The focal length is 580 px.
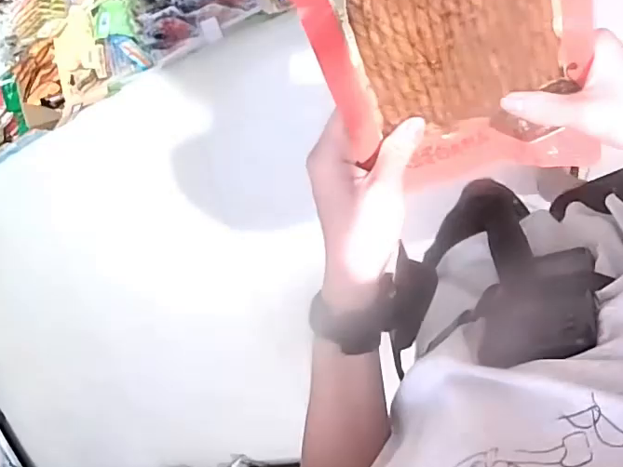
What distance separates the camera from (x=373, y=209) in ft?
1.206

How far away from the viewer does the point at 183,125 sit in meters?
1.651

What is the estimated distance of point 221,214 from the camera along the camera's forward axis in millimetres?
1659

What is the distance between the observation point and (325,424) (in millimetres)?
423

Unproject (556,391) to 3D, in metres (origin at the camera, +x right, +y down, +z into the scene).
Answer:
(0.132, 0.088, 0.286)

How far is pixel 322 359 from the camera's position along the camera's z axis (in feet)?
1.364

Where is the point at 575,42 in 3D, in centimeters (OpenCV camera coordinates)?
(15.7, -12.2, 31.5)

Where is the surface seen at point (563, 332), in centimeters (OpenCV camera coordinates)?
(15.6, 6.3, 32.9)

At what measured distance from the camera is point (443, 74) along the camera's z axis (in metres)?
0.350

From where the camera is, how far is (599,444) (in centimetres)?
24.8

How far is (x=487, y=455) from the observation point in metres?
0.265

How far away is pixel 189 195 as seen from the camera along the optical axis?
172.8 centimetres
